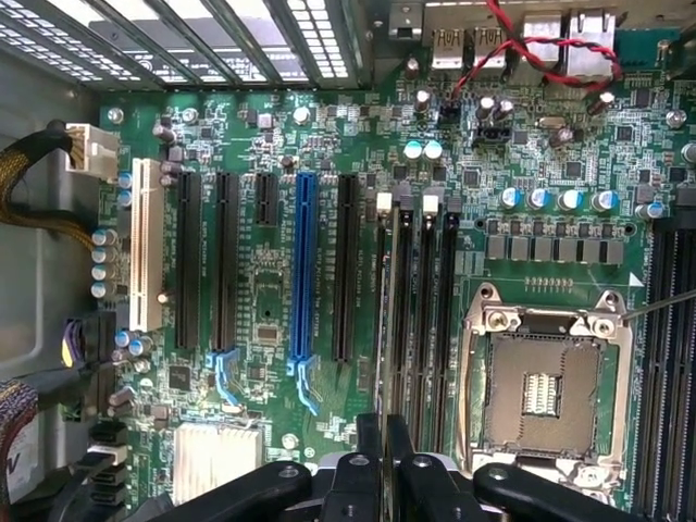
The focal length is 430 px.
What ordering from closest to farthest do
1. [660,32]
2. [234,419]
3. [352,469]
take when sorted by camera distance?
[352,469] → [660,32] → [234,419]

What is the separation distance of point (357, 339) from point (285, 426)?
0.060m

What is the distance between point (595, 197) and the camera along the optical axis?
196 millimetres

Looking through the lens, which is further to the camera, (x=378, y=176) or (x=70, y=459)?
(x=70, y=459)

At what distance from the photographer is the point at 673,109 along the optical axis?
0.627ft

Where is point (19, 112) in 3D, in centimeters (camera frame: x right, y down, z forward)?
(-14.7, -6.9, 19.0)

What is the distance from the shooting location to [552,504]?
0.081m

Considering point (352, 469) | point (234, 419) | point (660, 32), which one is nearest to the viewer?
point (352, 469)

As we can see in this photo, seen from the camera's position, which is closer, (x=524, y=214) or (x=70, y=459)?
(x=524, y=214)

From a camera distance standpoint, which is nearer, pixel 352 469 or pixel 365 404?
pixel 352 469

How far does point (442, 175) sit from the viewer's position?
20.6 centimetres

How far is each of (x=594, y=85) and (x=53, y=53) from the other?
0.234 m

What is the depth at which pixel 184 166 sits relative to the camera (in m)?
0.222

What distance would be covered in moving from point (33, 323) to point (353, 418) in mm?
162

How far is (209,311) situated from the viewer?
0.223 metres

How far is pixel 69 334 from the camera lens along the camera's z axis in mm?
201

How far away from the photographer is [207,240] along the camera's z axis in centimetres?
22.2

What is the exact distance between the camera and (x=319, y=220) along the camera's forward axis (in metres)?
0.215

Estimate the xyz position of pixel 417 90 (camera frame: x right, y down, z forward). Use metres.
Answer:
(0.034, -0.084, 0.205)

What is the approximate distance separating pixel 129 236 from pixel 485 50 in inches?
7.74

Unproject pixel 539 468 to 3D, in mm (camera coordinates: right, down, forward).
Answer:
(92, 97, 202)

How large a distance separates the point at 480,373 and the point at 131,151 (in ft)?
0.696

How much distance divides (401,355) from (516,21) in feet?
0.507
